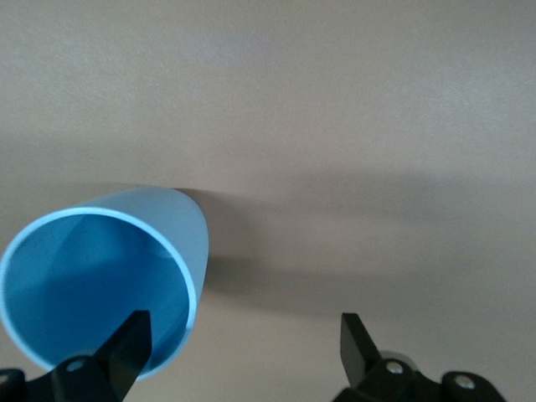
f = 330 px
I need to move sideways to line up with the light-blue cup, and the move is 0.089 m left.
Along the gripper's pointing direction, the light-blue cup lies ahead of the fingertips by 0.033 m.
In the gripper's own frame, the light-blue cup's up/down displacement from the approach line is 0.022 m up.
